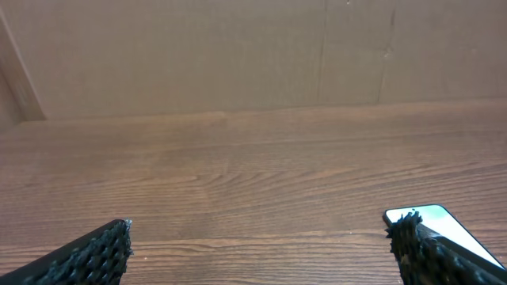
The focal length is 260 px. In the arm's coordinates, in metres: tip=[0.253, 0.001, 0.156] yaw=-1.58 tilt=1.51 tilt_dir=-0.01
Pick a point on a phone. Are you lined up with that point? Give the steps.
Phone: pixel (432, 222)
Going straight down, the gripper lands: below the picture
Gap right in the picture: about 0.199 m
Gap up in the picture: about 0.143 m
Picture right, in the arm's axes = (cos(yaw), sin(yaw)) = (cos(-1.58), sin(-1.58)) = (-0.009, -1.000)
Picture up, in the arm's axes = (-sin(yaw), cos(yaw)) = (1.000, -0.009)
Move = gap right * picture right + gap up * picture up = 0.199 * (-0.009, -1.000) + 0.143 * (1.000, -0.009) = (0.141, -0.200) m
New position = tip + move = (0.253, 0.001) + (0.141, -0.200) = (0.394, -0.199) m
Length of the move = sqrt(0.141^2 + (-0.200)^2) = 0.245 m
Lined up (within 0.02 m)? 0.245 >= 0.02, so no
